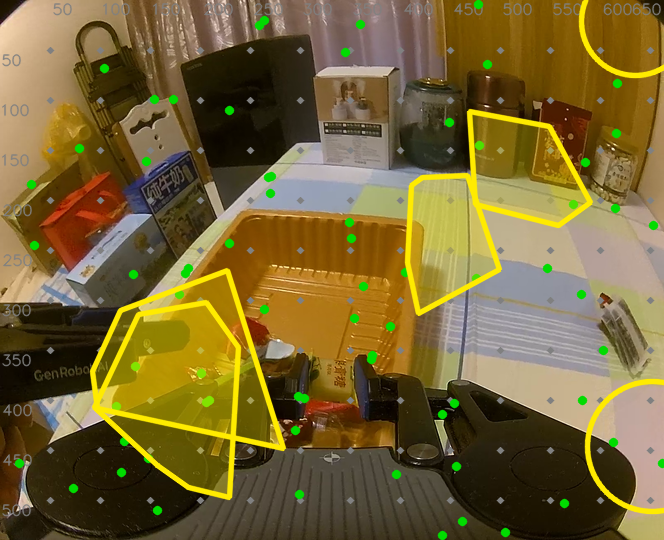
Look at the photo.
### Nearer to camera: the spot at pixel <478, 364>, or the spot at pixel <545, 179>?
The spot at pixel <478, 364>

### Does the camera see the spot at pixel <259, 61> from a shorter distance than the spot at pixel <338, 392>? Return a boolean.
False

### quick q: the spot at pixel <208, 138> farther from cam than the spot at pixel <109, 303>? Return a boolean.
True

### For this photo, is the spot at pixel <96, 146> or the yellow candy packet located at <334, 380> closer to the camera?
The yellow candy packet located at <334, 380>

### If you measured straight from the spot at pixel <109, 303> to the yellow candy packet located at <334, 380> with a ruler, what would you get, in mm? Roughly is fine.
727 mm

